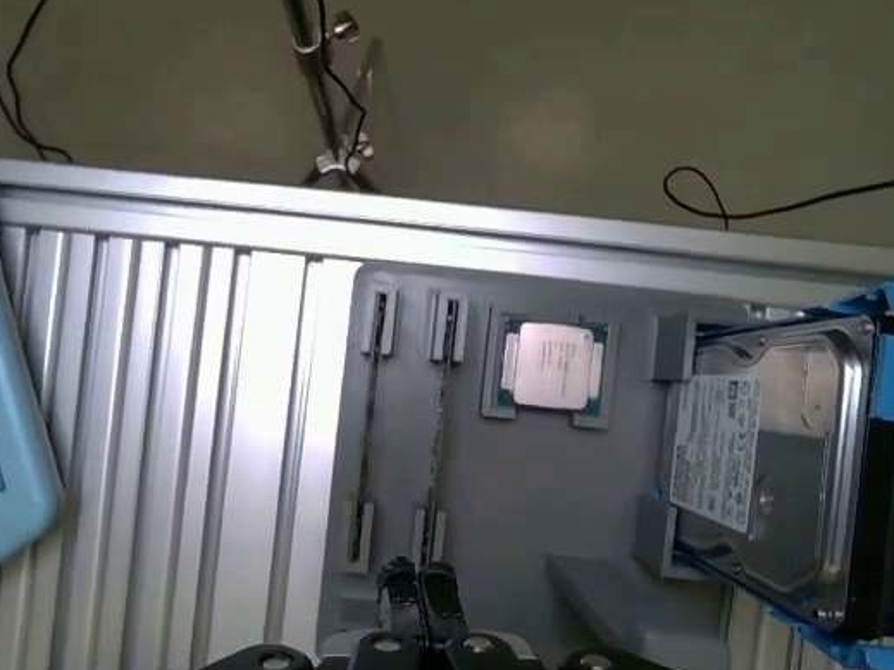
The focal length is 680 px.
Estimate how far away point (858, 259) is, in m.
0.354
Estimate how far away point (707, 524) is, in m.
0.288
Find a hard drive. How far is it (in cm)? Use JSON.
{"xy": [786, 481], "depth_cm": 23.3}
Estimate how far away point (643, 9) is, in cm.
119.3
